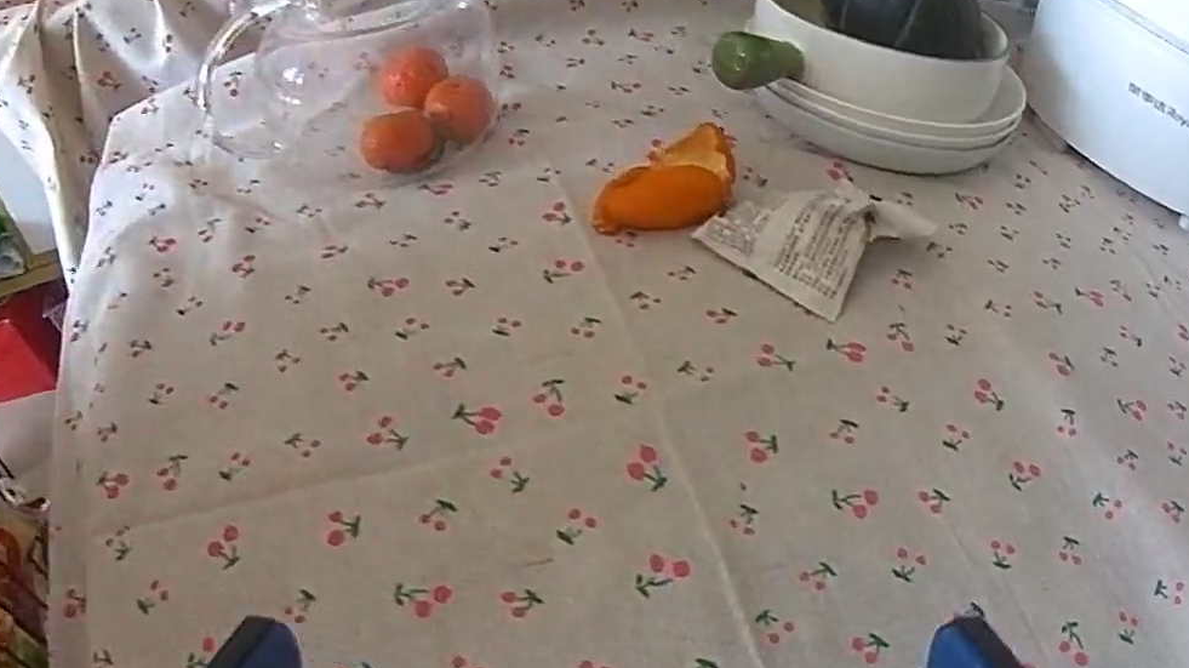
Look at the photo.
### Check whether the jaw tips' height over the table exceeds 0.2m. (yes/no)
No.

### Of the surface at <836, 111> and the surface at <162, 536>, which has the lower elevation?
surface at <162, 536>

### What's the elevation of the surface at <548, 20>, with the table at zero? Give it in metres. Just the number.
0.018

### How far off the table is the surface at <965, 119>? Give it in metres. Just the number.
0.045

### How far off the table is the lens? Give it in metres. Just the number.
0.220

